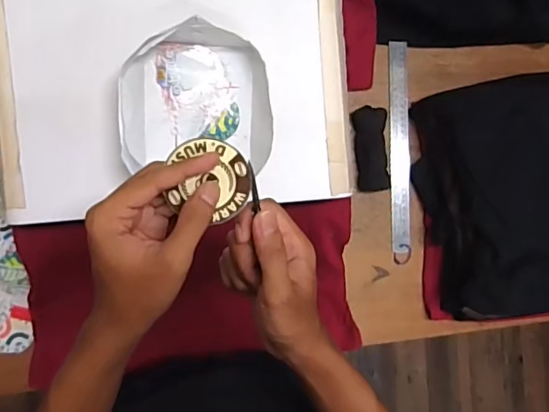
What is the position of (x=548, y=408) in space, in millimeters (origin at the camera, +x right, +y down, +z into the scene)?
(934, 692, 1676)

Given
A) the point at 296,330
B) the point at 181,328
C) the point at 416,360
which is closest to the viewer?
the point at 296,330

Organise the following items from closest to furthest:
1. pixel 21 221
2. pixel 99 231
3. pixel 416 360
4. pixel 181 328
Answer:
pixel 99 231 → pixel 21 221 → pixel 181 328 → pixel 416 360

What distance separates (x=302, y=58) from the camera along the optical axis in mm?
592

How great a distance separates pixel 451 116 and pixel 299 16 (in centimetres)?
26.7

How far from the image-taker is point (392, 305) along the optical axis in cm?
77.2

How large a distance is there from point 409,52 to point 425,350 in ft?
3.636

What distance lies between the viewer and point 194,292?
753mm

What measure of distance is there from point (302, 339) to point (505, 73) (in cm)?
62.1

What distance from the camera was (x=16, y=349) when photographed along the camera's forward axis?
27.02 inches

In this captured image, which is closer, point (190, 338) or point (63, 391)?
point (63, 391)

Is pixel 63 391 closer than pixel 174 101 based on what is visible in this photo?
Yes

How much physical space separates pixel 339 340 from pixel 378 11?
1.621 ft

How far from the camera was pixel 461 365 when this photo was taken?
5.297 ft

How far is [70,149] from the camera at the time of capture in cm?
56.4

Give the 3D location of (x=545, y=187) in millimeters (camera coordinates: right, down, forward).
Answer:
(440, -30, 807)

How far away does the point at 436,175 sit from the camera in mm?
748

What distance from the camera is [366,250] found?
76.7 centimetres

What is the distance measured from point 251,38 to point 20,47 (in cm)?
25.7

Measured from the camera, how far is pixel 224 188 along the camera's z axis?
366 mm

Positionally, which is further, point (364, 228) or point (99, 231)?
point (364, 228)

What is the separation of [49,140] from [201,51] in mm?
199

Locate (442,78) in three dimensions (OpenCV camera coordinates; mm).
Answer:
(269, -203, 799)
